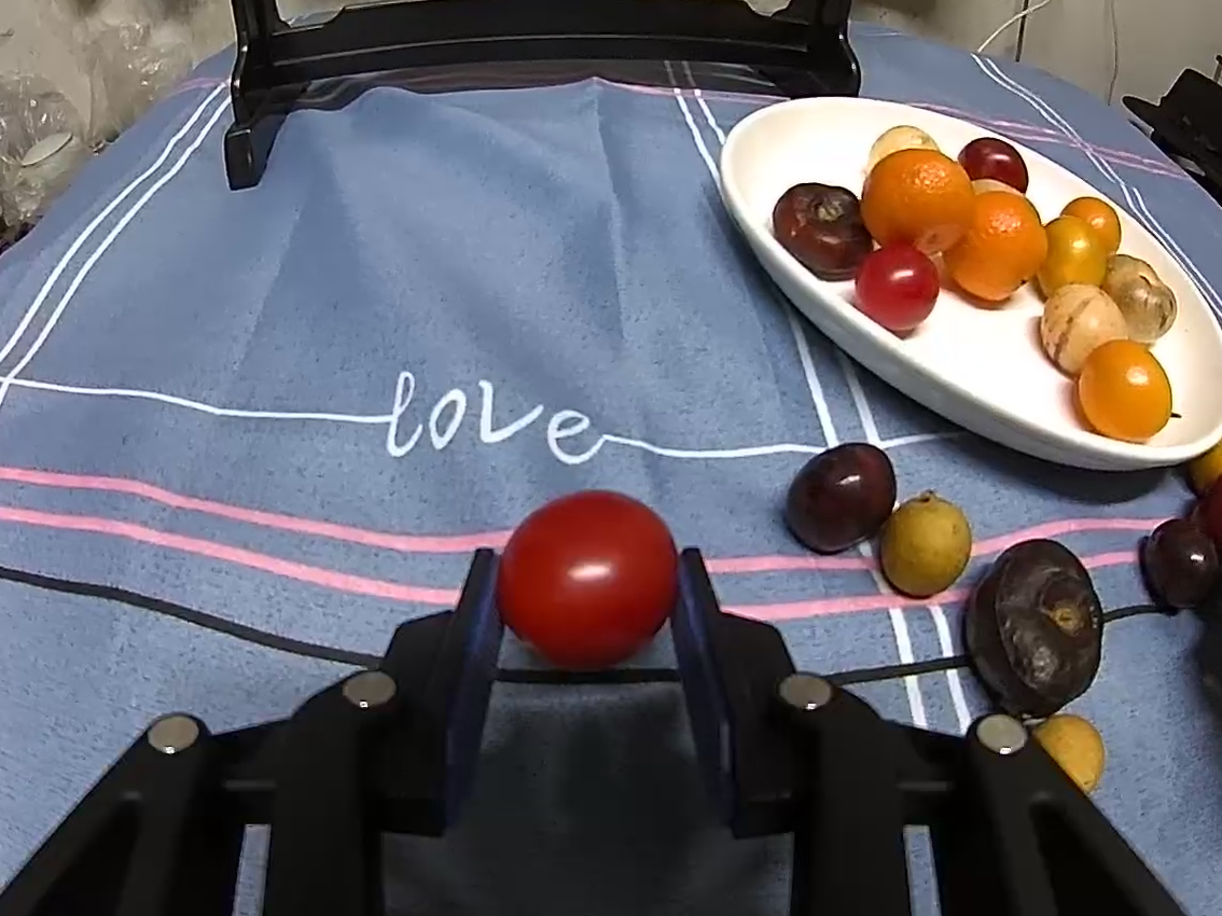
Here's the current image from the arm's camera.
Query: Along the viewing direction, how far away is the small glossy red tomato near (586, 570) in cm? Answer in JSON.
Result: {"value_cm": 10.2}
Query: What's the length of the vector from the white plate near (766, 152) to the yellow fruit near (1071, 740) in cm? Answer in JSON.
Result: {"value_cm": 25.9}
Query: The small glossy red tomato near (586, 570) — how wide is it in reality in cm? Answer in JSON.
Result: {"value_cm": 2.9}
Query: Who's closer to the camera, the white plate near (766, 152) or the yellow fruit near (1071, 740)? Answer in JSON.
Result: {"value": "yellow fruit"}
